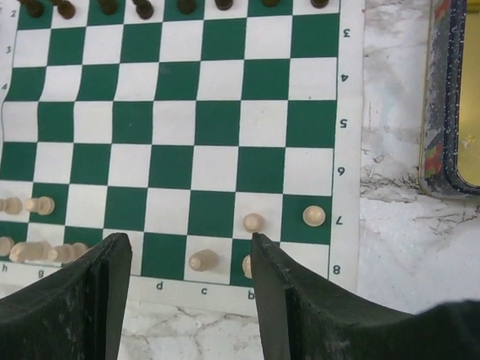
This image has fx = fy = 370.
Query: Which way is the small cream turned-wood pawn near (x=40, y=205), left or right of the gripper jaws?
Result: left
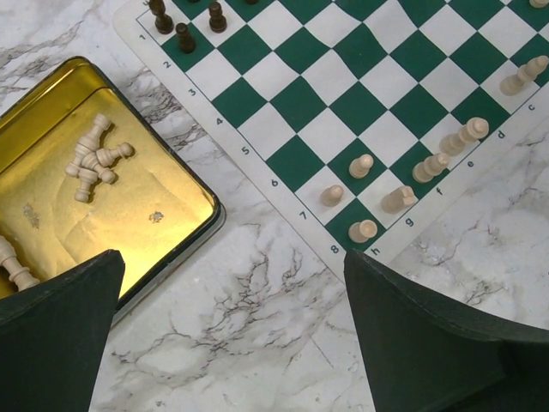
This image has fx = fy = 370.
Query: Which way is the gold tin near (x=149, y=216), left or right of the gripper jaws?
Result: left
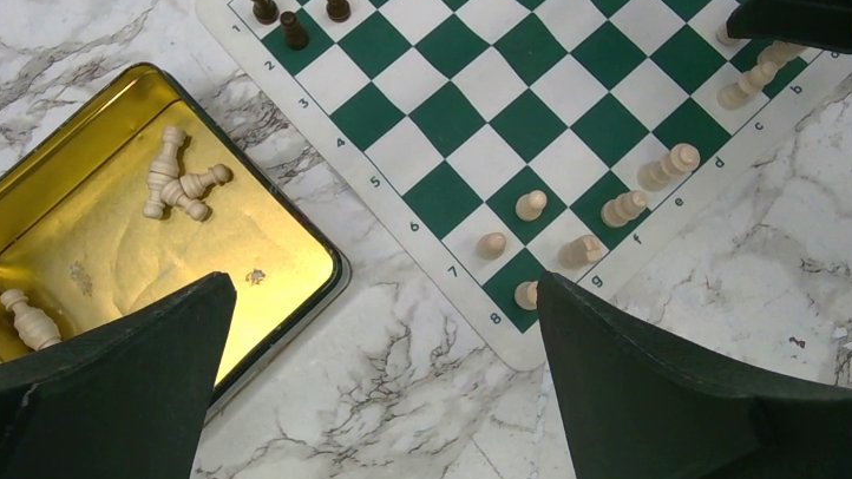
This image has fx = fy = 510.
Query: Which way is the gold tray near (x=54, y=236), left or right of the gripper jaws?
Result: left
